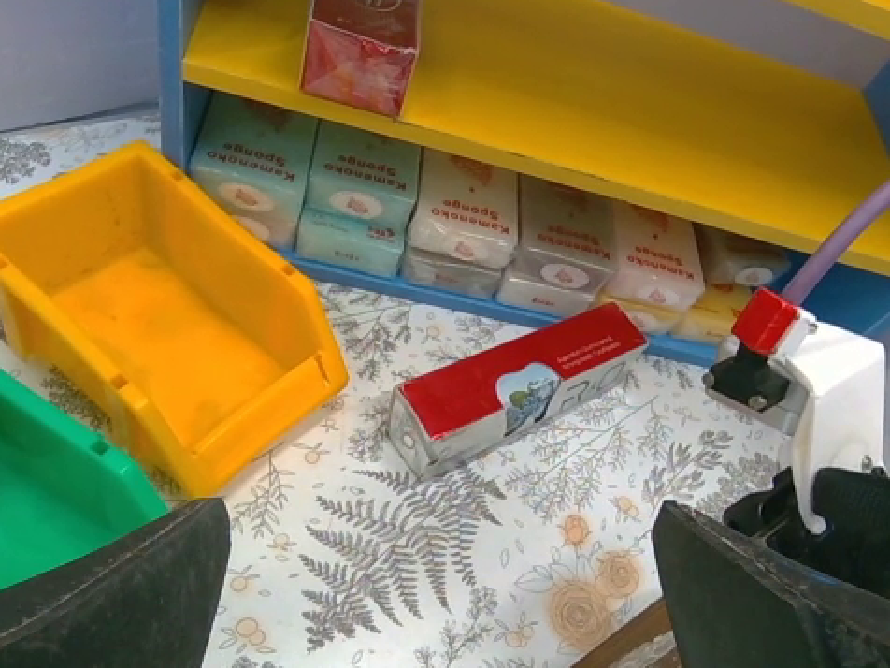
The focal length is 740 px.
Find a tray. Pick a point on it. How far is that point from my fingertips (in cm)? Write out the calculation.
Where the fingertips would meet: at (442, 520), depth ≈ 14.9 cm
Tray: at (129, 285), depth ≈ 46.1 cm
Ahead = object depth − fingertip depth = 46.1 − 14.9 = 31.2 cm
Right of the fingertips ≈ -20.0 cm
Down from the fingertips ≈ -11.0 cm
Distance = √(ahead² + right² + down²) = √(31.2² + (-20.0)² + (-11.0)²) = 38.7 cm
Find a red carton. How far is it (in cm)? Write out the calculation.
Position in the image: (361, 36)
Opposite edges: (307, 33), (418, 47)
Size in pixels = √((418 − 307)² + (47 − 33)²) = 112 px
Real size ≈ 5.5 cm
Depth = focal length × real size / size in pixels = 740 × 5.5 / 112 = 36.3 cm
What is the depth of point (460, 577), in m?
0.434
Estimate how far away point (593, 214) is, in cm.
52.6
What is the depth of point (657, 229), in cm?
53.9
